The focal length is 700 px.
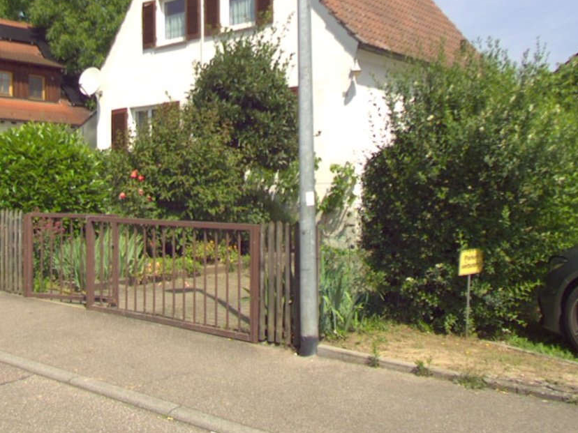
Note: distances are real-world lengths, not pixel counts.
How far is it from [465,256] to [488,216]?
395mm

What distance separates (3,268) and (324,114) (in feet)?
27.0

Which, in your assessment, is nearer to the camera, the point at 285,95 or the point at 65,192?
the point at 65,192

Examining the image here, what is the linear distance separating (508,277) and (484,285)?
15.1 inches

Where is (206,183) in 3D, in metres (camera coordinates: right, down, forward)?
(-1.29, -0.51, 10.93)

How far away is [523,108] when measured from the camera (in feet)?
20.1

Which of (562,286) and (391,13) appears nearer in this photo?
(562,286)

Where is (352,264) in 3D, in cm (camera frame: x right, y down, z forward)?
(52, 40, 624)

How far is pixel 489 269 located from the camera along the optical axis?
6228 mm

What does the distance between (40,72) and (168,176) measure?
22.7m

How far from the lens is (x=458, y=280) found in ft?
20.7

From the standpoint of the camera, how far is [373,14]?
16900 millimetres

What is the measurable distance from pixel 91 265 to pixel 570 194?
219 inches

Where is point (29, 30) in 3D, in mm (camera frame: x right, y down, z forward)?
(-13328, -9348, 33834)

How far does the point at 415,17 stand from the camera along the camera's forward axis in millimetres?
19707

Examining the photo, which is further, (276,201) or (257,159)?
(276,201)

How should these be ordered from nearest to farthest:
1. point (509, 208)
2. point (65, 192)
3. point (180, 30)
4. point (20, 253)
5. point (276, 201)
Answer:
point (509, 208) < point (20, 253) < point (65, 192) < point (276, 201) < point (180, 30)

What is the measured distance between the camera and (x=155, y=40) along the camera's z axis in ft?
57.1

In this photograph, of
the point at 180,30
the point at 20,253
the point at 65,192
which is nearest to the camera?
the point at 20,253

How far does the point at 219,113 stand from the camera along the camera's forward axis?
455 inches

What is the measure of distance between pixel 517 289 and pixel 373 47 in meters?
8.98

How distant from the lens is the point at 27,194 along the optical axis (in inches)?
361

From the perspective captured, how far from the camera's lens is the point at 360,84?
14641mm
